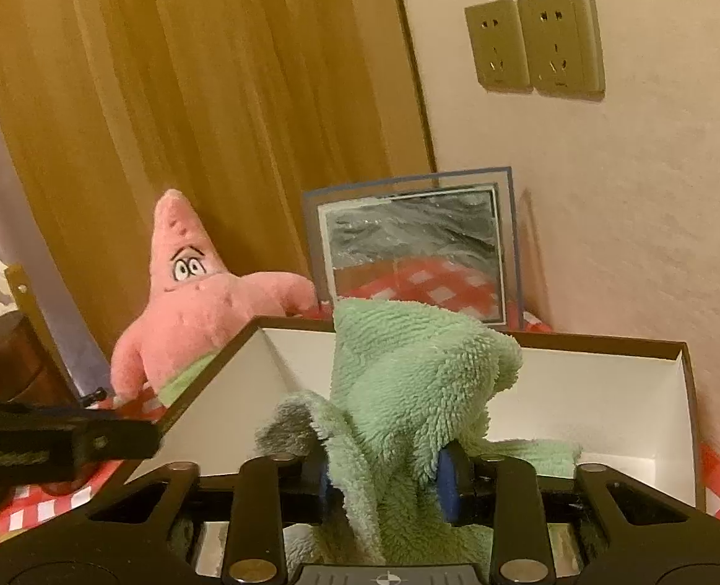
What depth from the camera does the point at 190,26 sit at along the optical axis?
43.3 centimetres

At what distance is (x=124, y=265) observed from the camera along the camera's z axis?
0.51 m

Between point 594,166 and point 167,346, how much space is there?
0.41 m

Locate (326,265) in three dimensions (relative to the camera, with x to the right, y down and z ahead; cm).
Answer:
(-3.6, -2.9, 49.6)

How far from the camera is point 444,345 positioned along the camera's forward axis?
122 mm

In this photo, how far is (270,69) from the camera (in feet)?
1.59

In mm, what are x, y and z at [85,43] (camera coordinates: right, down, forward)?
(-307, -282, 394)

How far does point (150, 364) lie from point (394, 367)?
0.38 metres

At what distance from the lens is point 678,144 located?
24.4 cm

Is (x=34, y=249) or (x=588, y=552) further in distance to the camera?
(x=34, y=249)

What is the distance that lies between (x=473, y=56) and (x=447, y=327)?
39.3cm

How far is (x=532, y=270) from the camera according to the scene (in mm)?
481

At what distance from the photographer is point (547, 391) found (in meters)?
0.30

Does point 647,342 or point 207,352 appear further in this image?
point 207,352

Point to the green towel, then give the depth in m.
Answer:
[420,376], 0.117 m

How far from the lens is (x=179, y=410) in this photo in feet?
1.06

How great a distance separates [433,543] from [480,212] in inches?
14.45

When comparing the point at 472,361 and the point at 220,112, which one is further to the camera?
the point at 220,112
